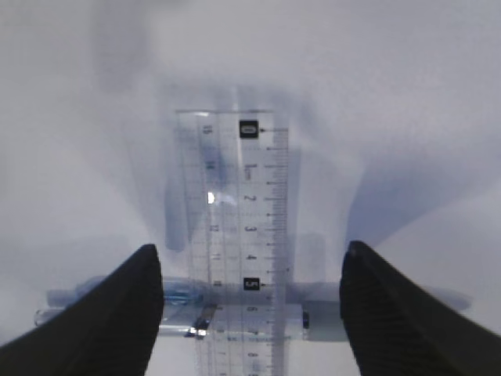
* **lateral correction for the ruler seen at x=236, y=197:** 0.3 centimetres left
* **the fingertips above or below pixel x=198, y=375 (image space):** above
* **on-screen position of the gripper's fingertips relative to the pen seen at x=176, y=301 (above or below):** above
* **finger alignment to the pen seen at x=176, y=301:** 2.5 centimetres left, 2.2 centimetres down
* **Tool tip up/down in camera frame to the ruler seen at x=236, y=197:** up
